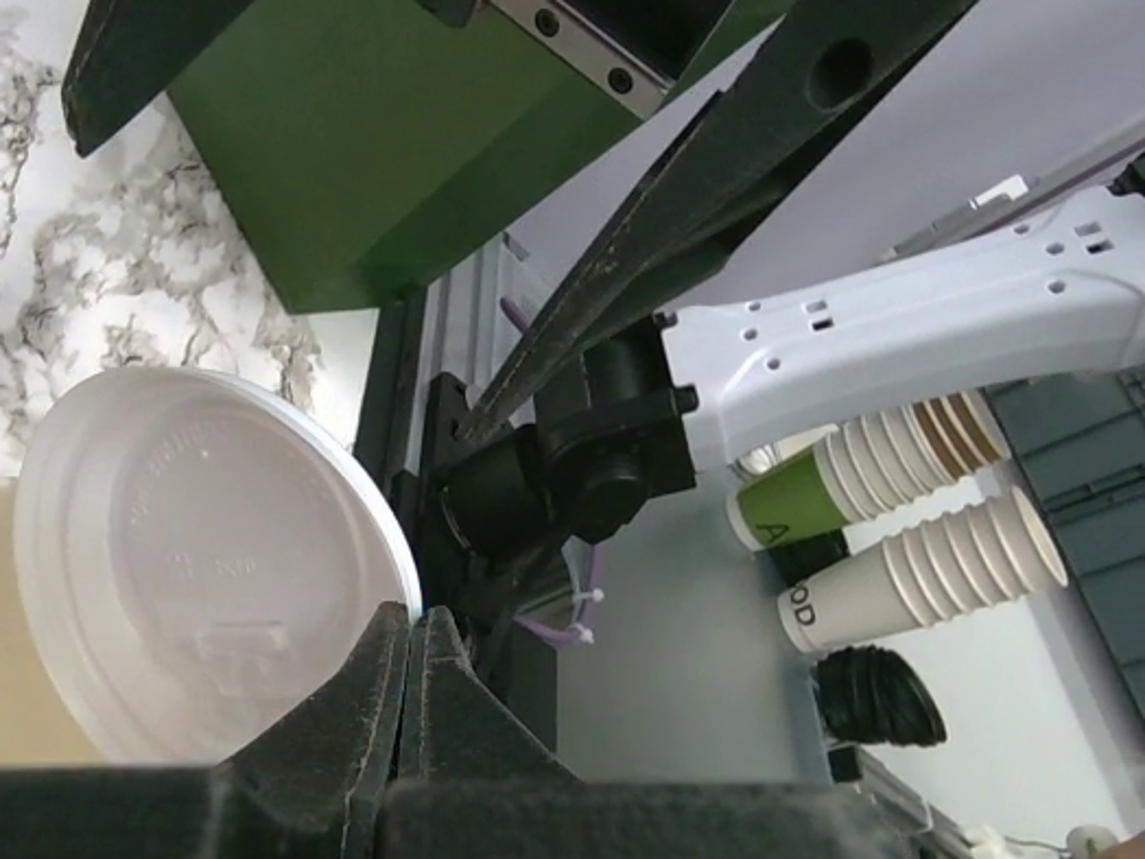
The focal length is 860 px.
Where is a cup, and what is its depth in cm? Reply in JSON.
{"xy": [982, 556], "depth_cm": 68.2}
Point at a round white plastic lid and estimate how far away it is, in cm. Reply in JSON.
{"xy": [210, 554], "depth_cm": 16.8}
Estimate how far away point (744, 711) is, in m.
0.659
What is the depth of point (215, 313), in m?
0.409
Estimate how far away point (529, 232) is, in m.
0.680
